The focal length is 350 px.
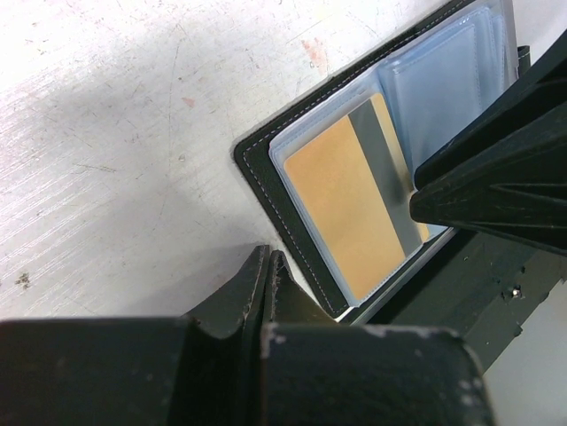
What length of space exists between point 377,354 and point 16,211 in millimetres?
116

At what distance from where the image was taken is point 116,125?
112 millimetres

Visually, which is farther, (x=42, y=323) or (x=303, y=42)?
(x=303, y=42)

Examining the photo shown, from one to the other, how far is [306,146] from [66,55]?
3.32 inches

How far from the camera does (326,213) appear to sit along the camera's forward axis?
150 millimetres

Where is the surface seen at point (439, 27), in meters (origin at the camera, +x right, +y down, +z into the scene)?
(0.072, -0.086, 0.157)

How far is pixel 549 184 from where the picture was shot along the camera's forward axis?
0.382ft

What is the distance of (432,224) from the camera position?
15.0cm

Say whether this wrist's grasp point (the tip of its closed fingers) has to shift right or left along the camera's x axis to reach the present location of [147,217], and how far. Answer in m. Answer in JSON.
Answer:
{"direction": "left", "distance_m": 0.043}

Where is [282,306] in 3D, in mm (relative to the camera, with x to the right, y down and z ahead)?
(0, 22, 86)

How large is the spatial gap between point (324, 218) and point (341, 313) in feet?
0.185

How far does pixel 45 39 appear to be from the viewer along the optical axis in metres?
0.097

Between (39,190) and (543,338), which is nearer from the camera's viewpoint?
(39,190)

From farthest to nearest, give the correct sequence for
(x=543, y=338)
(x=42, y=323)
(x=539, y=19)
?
(x=543, y=338) → (x=539, y=19) → (x=42, y=323)

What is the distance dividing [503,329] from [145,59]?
0.318 metres

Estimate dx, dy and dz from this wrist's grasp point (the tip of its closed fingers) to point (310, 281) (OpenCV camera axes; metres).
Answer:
(0.018, 0.013, 0.013)

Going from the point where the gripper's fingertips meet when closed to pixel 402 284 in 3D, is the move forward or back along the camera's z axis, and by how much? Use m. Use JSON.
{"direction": "forward", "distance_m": 0.073}

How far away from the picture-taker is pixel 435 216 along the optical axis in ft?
0.478

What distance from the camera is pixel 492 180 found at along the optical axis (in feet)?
0.407

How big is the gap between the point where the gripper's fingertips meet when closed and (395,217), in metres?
0.066

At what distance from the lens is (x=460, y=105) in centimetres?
16.7

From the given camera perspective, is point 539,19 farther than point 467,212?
Yes

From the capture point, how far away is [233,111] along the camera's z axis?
129mm

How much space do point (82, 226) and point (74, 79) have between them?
4.6 cm

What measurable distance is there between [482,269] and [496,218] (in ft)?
0.424

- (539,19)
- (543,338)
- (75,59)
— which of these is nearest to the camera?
(75,59)

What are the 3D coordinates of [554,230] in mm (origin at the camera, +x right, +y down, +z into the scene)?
(102, 5, 129)
